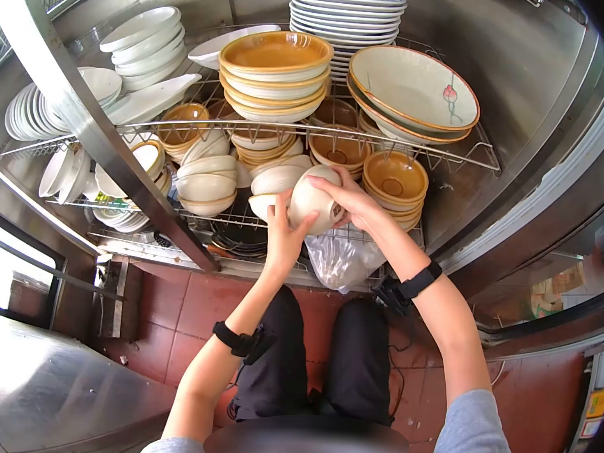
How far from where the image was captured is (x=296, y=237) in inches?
14.53

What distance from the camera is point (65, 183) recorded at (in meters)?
0.42

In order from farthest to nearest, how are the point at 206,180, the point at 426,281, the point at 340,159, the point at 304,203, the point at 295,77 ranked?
the point at 340,159
the point at 206,180
the point at 304,203
the point at 426,281
the point at 295,77

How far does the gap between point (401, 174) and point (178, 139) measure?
509 millimetres

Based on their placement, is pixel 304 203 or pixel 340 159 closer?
pixel 304 203

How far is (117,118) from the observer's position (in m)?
0.31

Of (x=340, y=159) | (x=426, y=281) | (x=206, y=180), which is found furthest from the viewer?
(x=340, y=159)

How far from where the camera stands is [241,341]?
1.030ft

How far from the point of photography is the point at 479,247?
29.0cm

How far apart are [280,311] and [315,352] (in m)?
0.29

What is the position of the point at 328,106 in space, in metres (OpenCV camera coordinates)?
(0.074, -0.298, 0.579)

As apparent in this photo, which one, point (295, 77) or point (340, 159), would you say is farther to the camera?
point (340, 159)

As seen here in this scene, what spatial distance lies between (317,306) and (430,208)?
0.51m

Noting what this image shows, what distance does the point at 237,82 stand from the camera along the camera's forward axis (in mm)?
234

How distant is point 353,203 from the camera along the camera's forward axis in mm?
363

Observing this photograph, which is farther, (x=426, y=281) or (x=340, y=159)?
(x=340, y=159)

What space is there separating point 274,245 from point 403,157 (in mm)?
307

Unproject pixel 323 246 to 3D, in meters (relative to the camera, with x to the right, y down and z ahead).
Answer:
(0.055, 0.050, 0.640)

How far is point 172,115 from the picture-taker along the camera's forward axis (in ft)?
1.62

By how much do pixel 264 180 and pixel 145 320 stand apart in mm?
741

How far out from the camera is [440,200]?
44.3 cm

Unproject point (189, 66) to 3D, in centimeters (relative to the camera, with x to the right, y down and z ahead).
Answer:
(-21.9, -33.6, 40.7)

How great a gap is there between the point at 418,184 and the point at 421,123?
0.26m
